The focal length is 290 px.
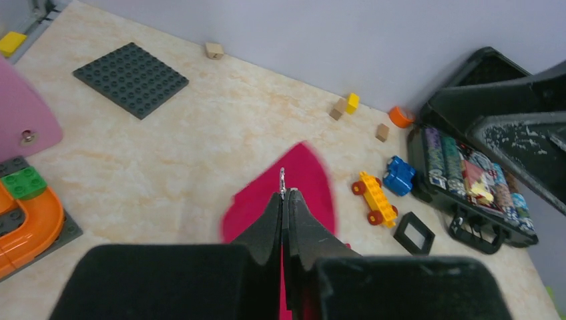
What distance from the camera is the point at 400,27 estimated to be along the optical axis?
59.9cm

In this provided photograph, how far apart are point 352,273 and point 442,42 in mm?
733

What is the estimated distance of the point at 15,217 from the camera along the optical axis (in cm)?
30.7

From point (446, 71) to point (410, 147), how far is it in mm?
199

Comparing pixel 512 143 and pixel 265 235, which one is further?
pixel 512 143

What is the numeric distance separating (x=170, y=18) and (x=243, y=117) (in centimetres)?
25.6

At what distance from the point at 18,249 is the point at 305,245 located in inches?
14.14

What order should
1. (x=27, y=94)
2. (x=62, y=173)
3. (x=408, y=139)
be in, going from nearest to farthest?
1. (x=27, y=94)
2. (x=62, y=173)
3. (x=408, y=139)

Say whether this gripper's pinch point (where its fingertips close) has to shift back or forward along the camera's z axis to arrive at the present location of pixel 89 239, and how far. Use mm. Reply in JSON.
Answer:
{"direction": "forward", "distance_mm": 195}

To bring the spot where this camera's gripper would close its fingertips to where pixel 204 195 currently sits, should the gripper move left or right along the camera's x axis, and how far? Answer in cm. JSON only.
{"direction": "left", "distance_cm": 12.6}

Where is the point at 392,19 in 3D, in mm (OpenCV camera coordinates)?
(215, -288, 587)

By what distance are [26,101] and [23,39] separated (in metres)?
0.26

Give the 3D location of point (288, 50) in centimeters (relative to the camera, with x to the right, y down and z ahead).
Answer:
(0.2, -24.4, 64.0)

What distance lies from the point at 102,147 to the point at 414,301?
0.47m

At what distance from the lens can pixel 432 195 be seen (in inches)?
24.18

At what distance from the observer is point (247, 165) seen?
1.647 ft

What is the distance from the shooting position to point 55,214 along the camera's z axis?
32.7 cm

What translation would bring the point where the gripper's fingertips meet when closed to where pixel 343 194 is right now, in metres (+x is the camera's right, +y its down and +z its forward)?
(0.108, 0.047, 0.409)

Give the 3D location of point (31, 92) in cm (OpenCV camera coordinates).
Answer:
(-29.1, -7.7, 32.3)

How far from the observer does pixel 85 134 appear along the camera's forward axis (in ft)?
1.35

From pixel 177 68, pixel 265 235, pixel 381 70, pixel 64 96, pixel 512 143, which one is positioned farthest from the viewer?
pixel 381 70

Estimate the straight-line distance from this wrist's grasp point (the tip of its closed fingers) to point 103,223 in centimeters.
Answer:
32.0

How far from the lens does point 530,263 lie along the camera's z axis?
0.69 m

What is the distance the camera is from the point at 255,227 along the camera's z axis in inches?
3.83

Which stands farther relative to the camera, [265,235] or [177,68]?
[177,68]

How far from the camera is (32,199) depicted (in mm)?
324

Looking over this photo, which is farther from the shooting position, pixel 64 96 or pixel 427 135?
pixel 427 135
